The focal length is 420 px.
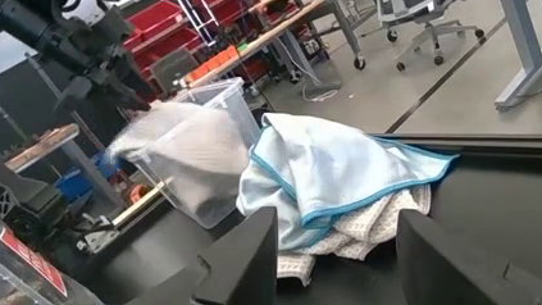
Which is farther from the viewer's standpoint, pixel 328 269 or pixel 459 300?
pixel 328 269

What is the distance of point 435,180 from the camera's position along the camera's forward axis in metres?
0.395

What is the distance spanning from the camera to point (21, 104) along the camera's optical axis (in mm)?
4426

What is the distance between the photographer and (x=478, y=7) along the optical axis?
3.638 m

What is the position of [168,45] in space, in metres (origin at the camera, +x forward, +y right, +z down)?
(4.568, -1.097, -1.157)

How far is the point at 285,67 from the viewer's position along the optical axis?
16.167ft

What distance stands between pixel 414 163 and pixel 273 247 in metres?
0.364

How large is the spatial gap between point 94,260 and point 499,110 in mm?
2049

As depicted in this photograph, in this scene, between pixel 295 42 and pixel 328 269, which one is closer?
pixel 328 269

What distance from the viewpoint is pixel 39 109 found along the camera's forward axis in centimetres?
450.7

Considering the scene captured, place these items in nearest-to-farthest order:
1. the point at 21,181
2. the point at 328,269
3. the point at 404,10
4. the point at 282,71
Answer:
the point at 328,269 → the point at 21,181 → the point at 404,10 → the point at 282,71

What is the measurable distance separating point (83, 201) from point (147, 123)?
3340mm

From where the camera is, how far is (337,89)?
388.4 centimetres

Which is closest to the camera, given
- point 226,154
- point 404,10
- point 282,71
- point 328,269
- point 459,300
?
point 459,300

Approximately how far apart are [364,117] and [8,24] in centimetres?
265.3

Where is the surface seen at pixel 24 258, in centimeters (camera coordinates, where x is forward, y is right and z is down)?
(26.4, -15.0, 6.5)

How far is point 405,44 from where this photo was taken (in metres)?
3.926

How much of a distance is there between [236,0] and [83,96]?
4609mm

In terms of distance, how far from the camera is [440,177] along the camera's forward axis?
40.0 cm

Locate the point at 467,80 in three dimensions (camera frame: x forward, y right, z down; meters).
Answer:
(2.571, 1.263, -0.466)

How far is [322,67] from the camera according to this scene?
483.7cm

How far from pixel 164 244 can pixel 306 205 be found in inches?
13.73
